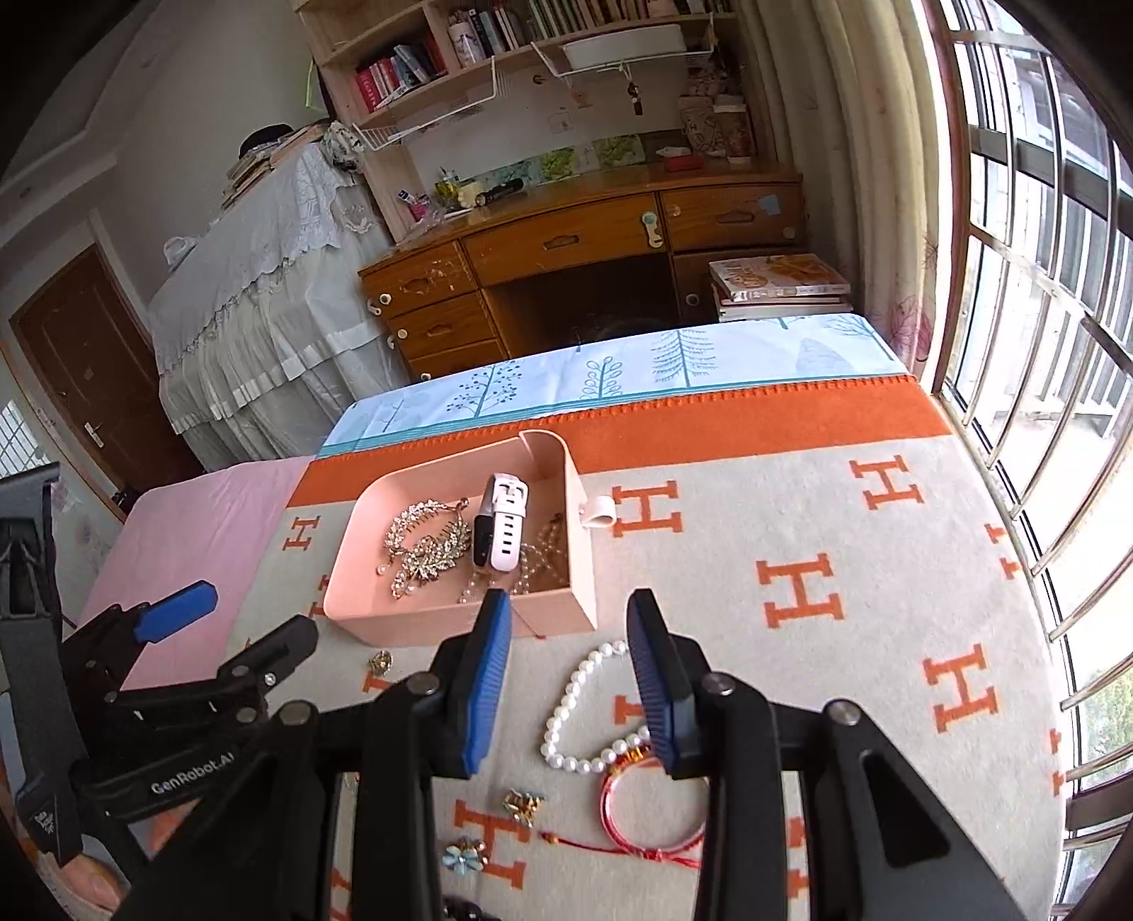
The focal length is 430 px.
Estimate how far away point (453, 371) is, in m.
1.251
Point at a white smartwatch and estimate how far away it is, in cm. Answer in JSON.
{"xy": [503, 524], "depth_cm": 24.0}
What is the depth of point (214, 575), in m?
0.603
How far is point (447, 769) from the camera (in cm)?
6.2
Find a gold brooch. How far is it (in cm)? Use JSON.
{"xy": [380, 661], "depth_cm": 25.7}
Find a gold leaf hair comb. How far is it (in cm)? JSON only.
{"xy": [424, 545], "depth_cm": 31.0}
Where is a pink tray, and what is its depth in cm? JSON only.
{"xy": [566, 608], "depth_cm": 21.9}
